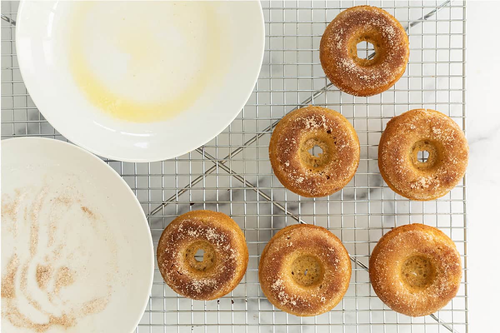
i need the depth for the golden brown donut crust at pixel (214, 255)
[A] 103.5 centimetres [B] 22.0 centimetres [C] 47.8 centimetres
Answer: [C]
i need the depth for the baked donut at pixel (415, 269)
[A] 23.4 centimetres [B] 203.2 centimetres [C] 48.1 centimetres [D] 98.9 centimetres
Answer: [C]
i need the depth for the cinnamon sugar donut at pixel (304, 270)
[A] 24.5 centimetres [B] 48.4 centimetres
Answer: [B]
